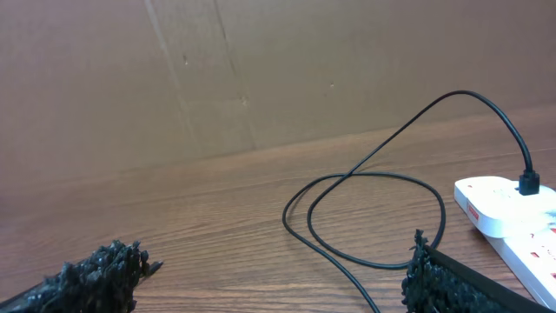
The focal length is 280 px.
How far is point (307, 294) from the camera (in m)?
0.289
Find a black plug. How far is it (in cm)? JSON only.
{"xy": [530, 179], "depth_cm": 25.3}
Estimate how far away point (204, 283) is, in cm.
33.5
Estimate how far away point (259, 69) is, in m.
0.584
